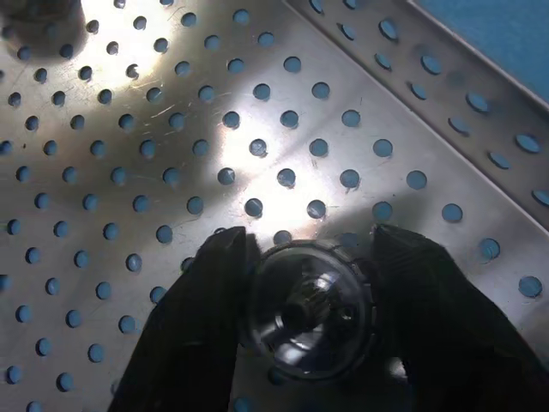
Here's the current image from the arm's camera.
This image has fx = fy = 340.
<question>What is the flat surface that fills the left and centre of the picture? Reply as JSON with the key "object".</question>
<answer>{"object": "perforated metal sheet"}</answer>
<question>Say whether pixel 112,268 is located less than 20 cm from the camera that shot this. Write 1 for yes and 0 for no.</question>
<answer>1</answer>
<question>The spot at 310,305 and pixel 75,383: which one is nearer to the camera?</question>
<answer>the spot at 310,305</answer>
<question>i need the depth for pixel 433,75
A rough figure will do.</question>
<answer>approx. 11 cm</answer>
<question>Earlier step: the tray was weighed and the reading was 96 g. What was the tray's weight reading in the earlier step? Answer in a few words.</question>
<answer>96 g</answer>
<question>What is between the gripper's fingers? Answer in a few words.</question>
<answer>A round, shiny, glassy-looking object</answer>
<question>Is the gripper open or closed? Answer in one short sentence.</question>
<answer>The gripper is closed around a round object.</answer>
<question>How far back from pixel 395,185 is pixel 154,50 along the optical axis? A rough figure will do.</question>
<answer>approx. 2 cm</answer>
